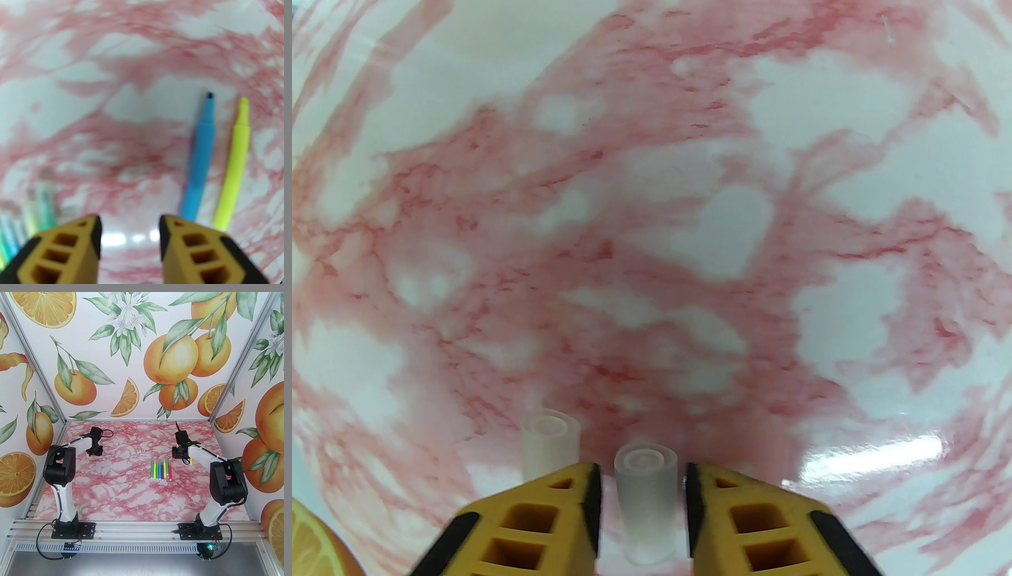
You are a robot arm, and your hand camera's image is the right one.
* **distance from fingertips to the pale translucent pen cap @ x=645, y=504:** 1.2 cm.
